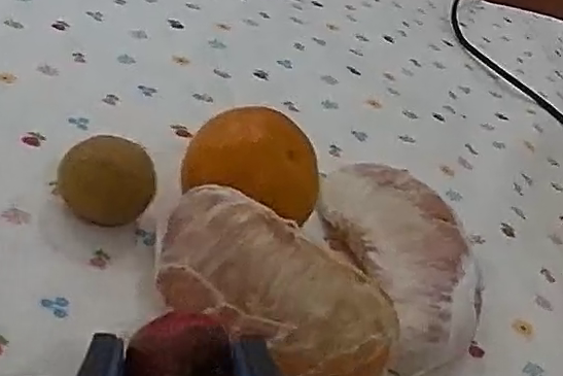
The yellow-green small fruit seen at (107, 178) is the goal: which vertical direction on screen gets the red fruit seen at (176, 374) there?
up
For the yellow-green small fruit seen at (107, 178) to reach the red fruit seen at (176, 374), which depth direction relative to the camera is needed: farther or closer?
closer
With an aperture of 10 millimeters, is the gripper wide enough for the yellow-green small fruit seen at (107, 178)?
No.
